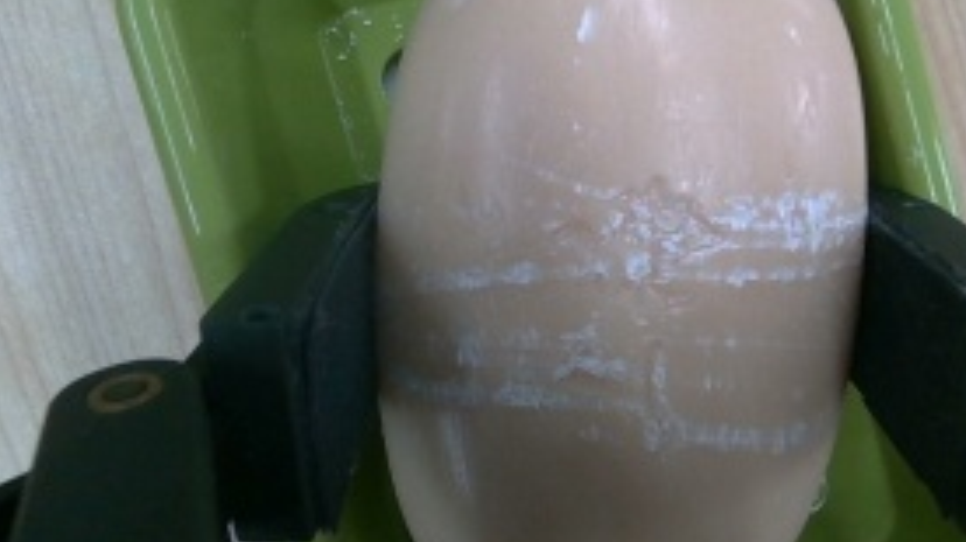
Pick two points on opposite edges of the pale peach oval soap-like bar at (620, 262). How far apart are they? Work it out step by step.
True size ~ 5.4 cm
Edge pixels: (379, 262), (859, 262)
Size in pixels = 859 - 379 = 480 px
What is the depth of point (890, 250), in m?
0.082
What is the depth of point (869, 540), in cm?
11.4
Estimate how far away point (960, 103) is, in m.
0.132
